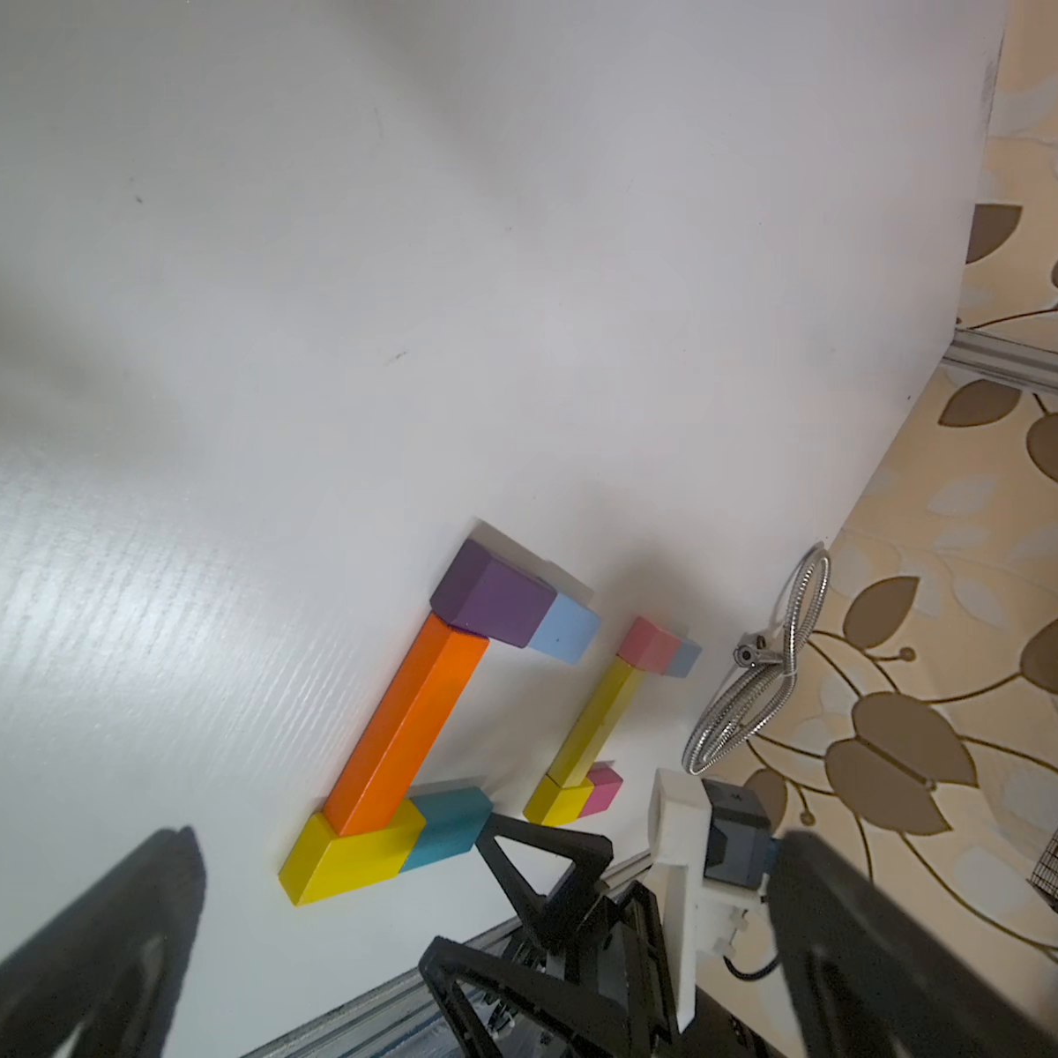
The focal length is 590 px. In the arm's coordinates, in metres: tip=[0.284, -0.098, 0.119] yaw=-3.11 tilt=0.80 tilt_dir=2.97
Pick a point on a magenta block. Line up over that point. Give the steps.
Magenta block: at (605, 789)
Spot straight below the gripper: (203, 558)
Error right in the picture ≈ 0.211 m
Error up in the picture ≈ -0.319 m
Picture right, in the arm's axes = (cos(yaw), sin(yaw)) = (cos(-3.11), sin(-3.11)) = (-1.000, -0.032)
Picture up, in the arm's axes = (-sin(yaw), cos(yaw)) = (0.032, -1.000)
Move = error right × picture right + error up × picture up = 0.211 × (-1.000, -0.032) + (-0.319) × (0.032, -1.000) = (-0.221, 0.312) m
Target = tip + move = (0.284, -0.098) + (-0.221, 0.312) = (0.063, 0.214) m
Length of the move = √((-0.221)² + 0.312²) = 0.382 m
Lined up before moving (within 0.02 m)? 0.382 ≥ 0.02, so no
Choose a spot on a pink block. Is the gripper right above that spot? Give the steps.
Pink block: at (651, 641)
Spot straight below the gripper: (203, 558)
Error right in the picture ≈ 0.233 m
Error up in the picture ≈ -0.183 m
Picture right, in the arm's axes = (cos(yaw), sin(yaw)) = (cos(-3.11), sin(-3.11)) = (-1.000, -0.032)
Picture up, in the arm's axes = (-sin(yaw), cos(yaw)) = (0.032, -1.000)
Move = error right × picture right + error up × picture up = 0.233 × (-1.000, -0.032) + (-0.183) × (0.032, -1.000) = (-0.239, 0.176) m
Target = tip + move = (0.284, -0.098) + (-0.239, 0.176) = (0.045, 0.078) m
Length of the move = √((-0.239)² + 0.176²) = 0.297 m
Lined up (within 0.02 m)? 0.297 ≥ 0.02, so no
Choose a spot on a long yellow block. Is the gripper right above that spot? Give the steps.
Long yellow block: at (595, 725)
Spot straight below the gripper: (203, 558)
Error right in the picture ≈ 0.187 m
Error up in the picture ≈ -0.225 m
Picture right, in the arm's axes = (cos(yaw), sin(yaw)) = (cos(-3.11), sin(-3.11)) = (-1.000, -0.032)
Picture up, in the arm's axes = (-sin(yaw), cos(yaw)) = (0.032, -1.000)
Move = error right × picture right + error up × picture up = 0.187 × (-1.000, -0.032) + (-0.225) × (0.032, -1.000) = (-0.194, 0.219) m
Target = tip + move = (0.284, -0.098) + (-0.194, 0.219) = (0.090, 0.121) m
Length of the move = √((-0.194)² + 0.219²) = 0.293 m
Lined up (within 0.02 m)? 0.293 ≥ 0.02, so no
